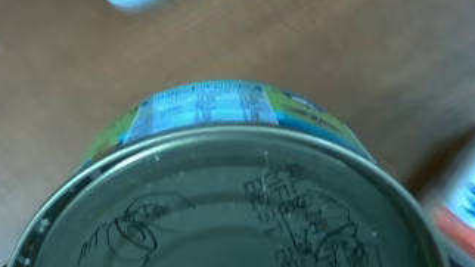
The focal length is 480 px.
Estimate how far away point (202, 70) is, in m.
0.21
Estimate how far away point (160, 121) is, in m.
0.08
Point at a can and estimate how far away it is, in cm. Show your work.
Pixel: (227, 254)
Endpoints: (27, 227), (431, 227)
Size in pixels = 431 - 27 = 404 px
Physical size ≈ 6.3 cm
Depth = focal length × physical size / size in pixels = 480 × 6.3 / 404 = 7.5 cm
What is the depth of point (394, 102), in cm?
19.8
